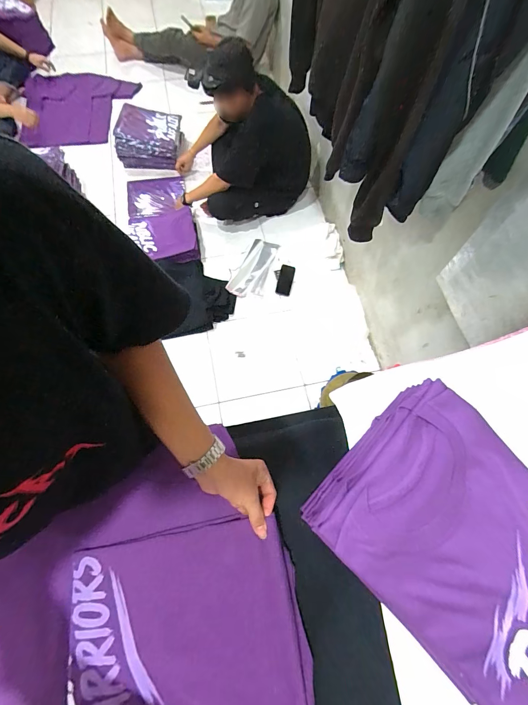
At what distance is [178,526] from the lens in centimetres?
52.1

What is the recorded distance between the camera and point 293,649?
1.501 feet

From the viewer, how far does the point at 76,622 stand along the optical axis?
0.46 meters

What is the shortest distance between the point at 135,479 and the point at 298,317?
119.4 centimetres

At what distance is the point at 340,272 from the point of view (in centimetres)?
165.4

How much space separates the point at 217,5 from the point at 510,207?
2328 millimetres

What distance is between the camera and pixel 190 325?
1527mm

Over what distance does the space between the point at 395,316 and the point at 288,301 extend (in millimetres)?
511

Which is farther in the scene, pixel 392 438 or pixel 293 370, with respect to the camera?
pixel 293 370

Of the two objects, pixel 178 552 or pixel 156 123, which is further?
pixel 156 123

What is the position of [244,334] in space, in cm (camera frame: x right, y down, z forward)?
(-9.5, -8.8, 154.8)

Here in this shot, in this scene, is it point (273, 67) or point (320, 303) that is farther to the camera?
point (273, 67)

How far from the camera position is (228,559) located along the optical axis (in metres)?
0.51

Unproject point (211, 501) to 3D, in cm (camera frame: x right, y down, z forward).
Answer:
(-8.6, 24.4, 53.3)

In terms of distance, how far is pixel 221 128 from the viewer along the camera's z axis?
1.62 meters

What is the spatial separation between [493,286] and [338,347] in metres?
0.77

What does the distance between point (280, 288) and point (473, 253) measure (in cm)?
90.6

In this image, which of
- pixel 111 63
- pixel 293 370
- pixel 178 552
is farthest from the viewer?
pixel 111 63

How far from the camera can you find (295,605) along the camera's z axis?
485 mm

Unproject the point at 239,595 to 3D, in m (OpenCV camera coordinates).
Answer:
(-0.036, 0.364, 0.486)

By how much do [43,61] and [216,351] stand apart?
1863 mm

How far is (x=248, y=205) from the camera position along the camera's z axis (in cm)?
162.2

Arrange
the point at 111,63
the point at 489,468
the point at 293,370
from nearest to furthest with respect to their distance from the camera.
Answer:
the point at 489,468 → the point at 293,370 → the point at 111,63
